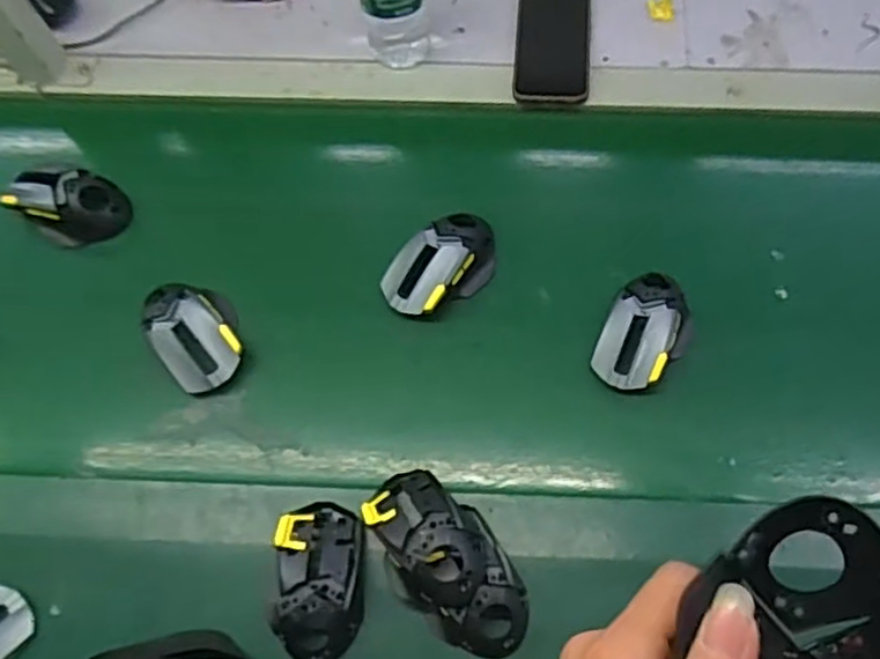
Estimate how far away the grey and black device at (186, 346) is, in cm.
68.6
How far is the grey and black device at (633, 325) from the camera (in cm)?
67.9
